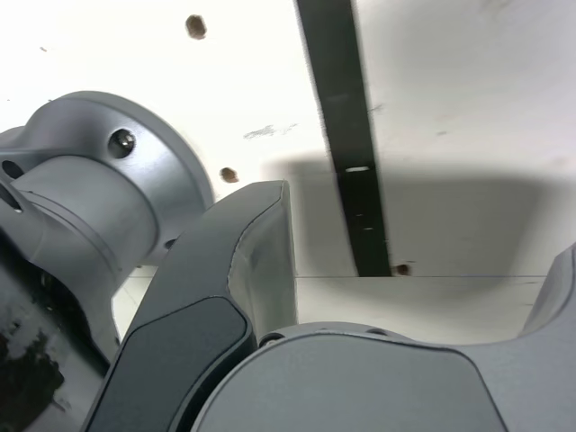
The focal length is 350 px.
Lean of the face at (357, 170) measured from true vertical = 90 degrees
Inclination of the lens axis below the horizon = 50 degrees
